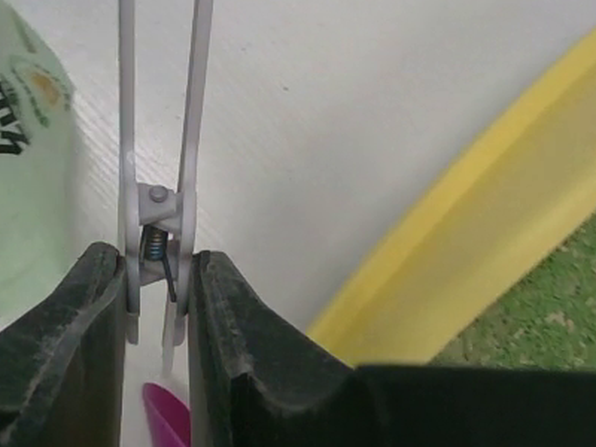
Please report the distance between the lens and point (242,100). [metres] 0.389
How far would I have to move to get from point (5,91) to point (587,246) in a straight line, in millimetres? 339
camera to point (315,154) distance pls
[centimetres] 39.7
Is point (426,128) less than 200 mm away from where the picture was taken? Nope.
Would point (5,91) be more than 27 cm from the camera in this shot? Nope.
